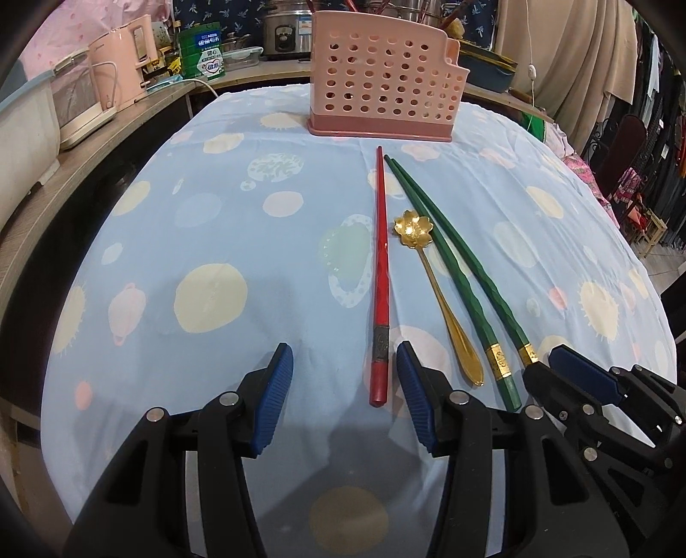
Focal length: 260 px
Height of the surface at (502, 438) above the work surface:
47 mm
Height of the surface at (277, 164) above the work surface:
0 mm
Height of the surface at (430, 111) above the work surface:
33 mm
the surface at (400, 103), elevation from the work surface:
40 mm
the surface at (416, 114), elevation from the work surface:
28 mm
